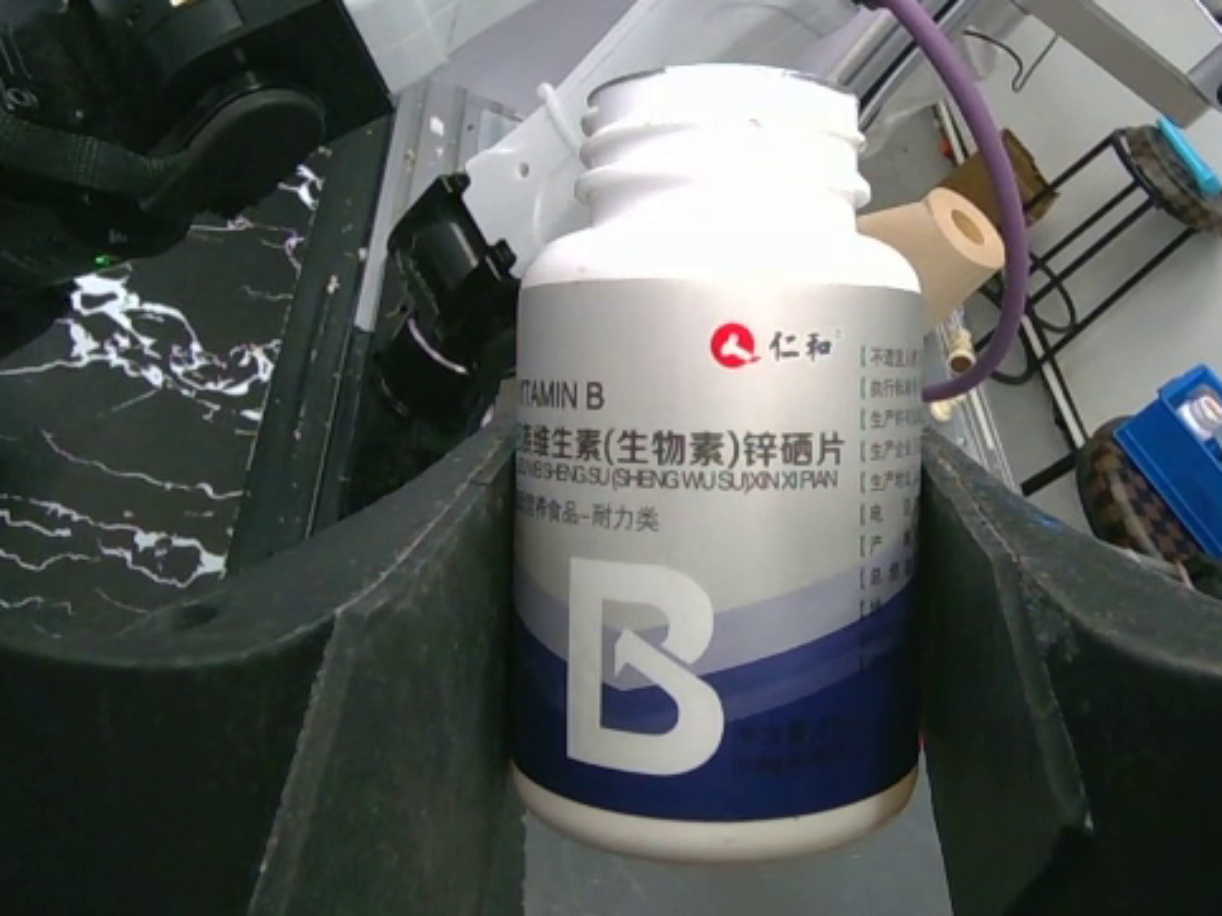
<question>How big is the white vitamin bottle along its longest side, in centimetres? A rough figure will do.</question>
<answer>8 centimetres</answer>
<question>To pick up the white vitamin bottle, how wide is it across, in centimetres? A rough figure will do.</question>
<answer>5 centimetres</answer>
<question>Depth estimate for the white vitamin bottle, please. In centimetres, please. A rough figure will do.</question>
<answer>10 centimetres</answer>
